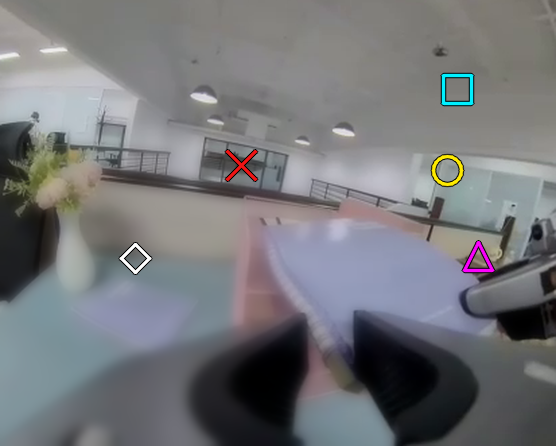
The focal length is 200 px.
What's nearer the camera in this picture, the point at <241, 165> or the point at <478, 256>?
The point at <478, 256>.
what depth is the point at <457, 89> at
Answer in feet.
7.6 feet.
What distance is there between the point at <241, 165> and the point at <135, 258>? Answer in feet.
20.7 feet.
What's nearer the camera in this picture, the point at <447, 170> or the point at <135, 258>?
The point at <135, 258>.
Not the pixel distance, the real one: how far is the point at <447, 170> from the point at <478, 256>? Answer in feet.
13.1 feet.
